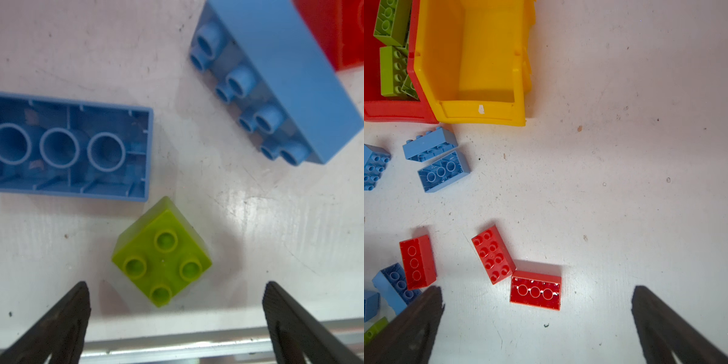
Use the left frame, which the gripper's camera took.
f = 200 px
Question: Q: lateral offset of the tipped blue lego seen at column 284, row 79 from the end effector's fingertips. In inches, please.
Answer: 1.4 in to the right

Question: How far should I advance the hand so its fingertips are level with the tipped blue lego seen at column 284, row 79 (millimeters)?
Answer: 9 mm

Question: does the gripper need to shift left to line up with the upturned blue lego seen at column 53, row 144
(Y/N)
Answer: Y

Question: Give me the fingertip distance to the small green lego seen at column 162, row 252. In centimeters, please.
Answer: 2.7 cm

